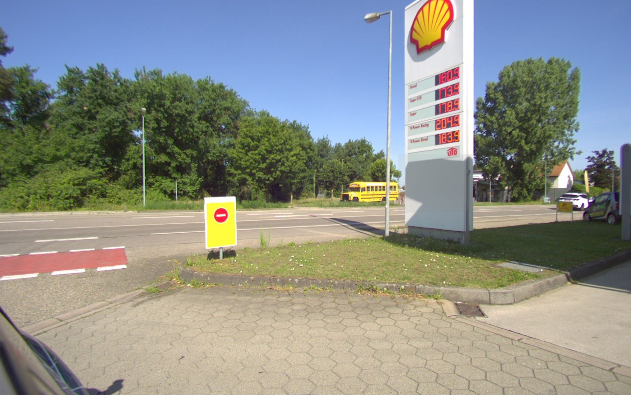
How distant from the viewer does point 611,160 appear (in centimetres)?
7835

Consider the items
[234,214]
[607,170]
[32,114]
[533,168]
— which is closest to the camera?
[234,214]

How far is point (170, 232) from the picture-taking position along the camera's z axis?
11.3 meters

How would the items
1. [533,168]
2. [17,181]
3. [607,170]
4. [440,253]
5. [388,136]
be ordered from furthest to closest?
[607,170]
[533,168]
[17,181]
[388,136]
[440,253]

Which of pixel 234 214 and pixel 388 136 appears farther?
pixel 388 136

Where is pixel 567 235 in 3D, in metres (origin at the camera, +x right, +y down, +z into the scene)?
(8.41, 1.23, 10.74)

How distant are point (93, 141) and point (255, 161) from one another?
16.3m

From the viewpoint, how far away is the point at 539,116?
59.2 metres

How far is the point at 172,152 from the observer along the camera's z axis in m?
34.3

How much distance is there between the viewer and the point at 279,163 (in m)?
32.5

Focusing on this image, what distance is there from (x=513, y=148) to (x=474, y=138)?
58.9 metres

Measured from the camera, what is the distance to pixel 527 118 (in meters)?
57.2

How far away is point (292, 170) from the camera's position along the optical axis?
33.0m

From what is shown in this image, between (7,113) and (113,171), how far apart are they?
16.0 meters

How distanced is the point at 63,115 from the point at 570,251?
41237 mm

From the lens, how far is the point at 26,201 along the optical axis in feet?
81.6

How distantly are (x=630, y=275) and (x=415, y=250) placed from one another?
3.82 meters

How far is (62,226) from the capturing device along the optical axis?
1274 cm

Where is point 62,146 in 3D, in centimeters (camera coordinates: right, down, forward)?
(-2207, -430, 2922)

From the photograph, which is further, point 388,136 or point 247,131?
point 247,131

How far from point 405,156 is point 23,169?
32.9 metres

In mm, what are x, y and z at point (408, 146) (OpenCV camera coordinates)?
(2999, -1462, 9983)

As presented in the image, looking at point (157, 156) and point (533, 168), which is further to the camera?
point (533, 168)
